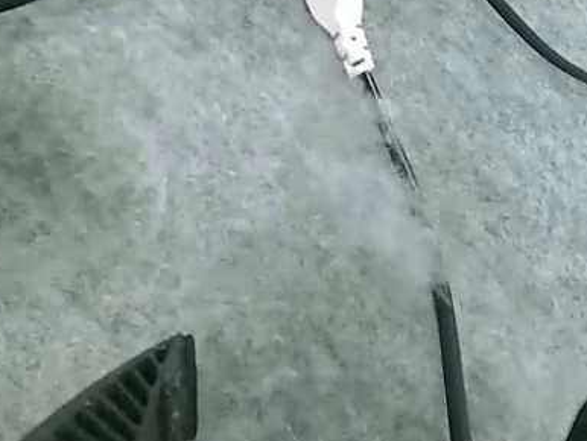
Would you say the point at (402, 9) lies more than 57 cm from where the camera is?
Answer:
no
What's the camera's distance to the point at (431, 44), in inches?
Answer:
10.0 in from the camera.
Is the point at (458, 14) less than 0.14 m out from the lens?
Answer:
no
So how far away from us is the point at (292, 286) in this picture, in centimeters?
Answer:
The camera is 19.1 cm from the point at (292, 286).
